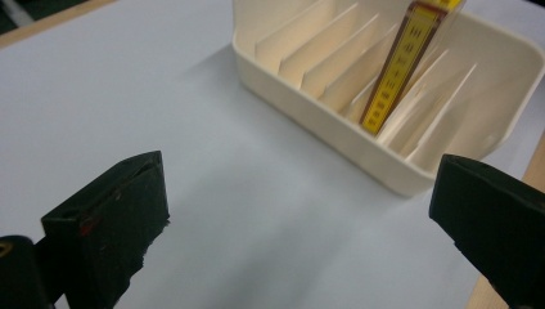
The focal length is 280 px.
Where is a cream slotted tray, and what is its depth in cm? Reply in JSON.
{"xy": [311, 44], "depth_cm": 26.0}
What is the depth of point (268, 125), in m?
0.279
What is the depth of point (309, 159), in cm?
26.1
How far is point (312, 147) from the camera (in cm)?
26.8
